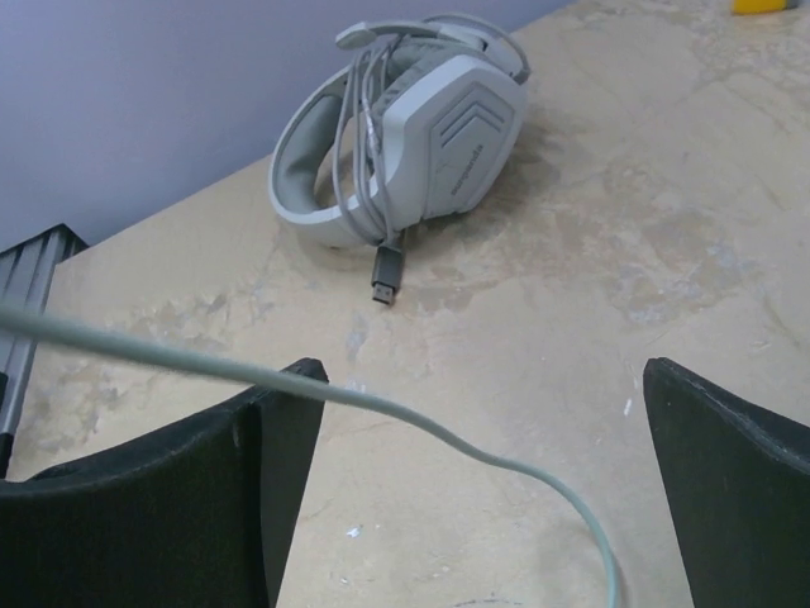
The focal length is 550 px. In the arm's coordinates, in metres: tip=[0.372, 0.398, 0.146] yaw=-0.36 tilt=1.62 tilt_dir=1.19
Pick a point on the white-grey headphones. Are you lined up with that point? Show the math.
White-grey headphones: pixel (432, 89)
Spot straight below the gripper: (567, 536)
Gap right in the picture ≈ -0.041 m
Gap up in the picture ≈ 0.233 m
Picture right, in the arm's axes = (cos(yaw), sin(yaw)) = (cos(-0.36), sin(-0.36)) = (0.936, -0.352)
Picture up, in the arm's axes = (-sin(yaw), cos(yaw)) = (0.352, 0.936)
Move = gap right × picture right + gap up × picture up = -0.041 × (0.936, -0.352) + 0.233 × (0.352, 0.936) = (0.044, 0.233) m
New position = tip + move = (0.372, 0.398) + (0.044, 0.233) = (0.416, 0.631) m
Length of the move = √(0.044² + 0.233²) = 0.237 m
Lined up (within 0.02 m)? 0.237 ≥ 0.02, so no
